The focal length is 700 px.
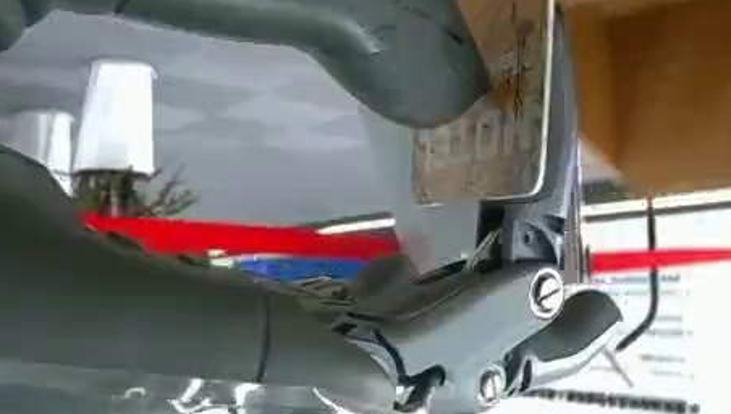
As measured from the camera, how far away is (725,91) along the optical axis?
7.66 inches

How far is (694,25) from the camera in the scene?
20.6 centimetres

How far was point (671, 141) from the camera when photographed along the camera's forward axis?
0.672ft

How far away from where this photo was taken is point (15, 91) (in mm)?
3258

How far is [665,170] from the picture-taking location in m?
0.205

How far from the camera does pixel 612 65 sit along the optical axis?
8.84 inches
